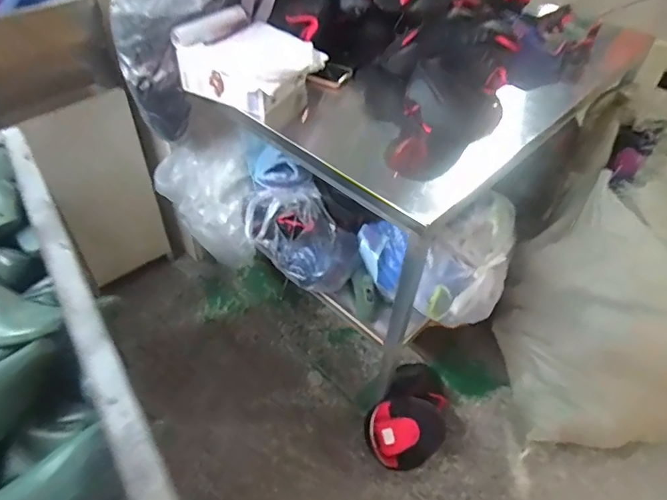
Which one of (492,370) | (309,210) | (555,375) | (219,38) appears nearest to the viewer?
(219,38)

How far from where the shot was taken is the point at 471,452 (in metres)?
1.363

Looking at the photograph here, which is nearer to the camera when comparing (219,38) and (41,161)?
(219,38)

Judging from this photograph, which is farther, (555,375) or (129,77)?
(555,375)

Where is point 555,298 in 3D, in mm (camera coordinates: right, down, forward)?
(566, 123, 1308)

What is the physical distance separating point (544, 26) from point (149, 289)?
54.37 inches

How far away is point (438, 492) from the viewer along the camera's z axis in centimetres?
128.3

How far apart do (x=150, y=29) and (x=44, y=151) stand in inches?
16.79

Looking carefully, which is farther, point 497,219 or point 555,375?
point 555,375

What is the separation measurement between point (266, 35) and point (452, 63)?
39.8 cm

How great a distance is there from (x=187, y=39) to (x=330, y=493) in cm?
112.0

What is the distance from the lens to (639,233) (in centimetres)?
118.2

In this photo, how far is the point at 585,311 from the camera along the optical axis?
1.260 meters

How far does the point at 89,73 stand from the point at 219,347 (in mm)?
855

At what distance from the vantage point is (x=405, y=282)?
947mm

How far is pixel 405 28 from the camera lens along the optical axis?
125.3cm

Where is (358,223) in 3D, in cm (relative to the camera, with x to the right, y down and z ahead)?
(5.8, -6.5, 117.8)

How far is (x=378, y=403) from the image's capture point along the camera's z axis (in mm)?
1323

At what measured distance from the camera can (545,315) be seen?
1.322m

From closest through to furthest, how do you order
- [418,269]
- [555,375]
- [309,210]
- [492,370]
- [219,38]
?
1. [418,269]
2. [219,38]
3. [309,210]
4. [555,375]
5. [492,370]

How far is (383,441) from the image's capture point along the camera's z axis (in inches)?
50.44

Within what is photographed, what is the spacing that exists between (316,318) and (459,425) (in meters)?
0.524

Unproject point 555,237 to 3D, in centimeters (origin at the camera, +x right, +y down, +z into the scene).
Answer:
(56.6, -3.4, 130.8)
